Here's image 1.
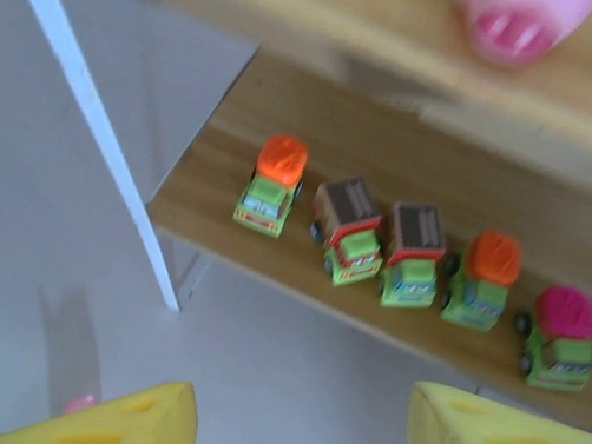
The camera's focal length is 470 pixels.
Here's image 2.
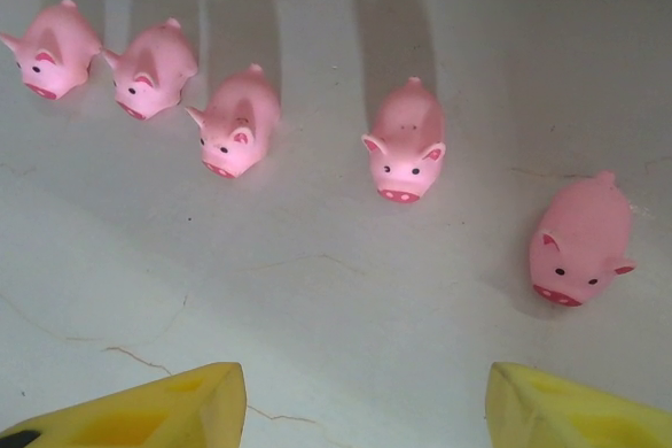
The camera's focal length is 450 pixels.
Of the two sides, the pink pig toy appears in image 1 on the right.
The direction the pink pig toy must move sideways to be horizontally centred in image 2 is right.
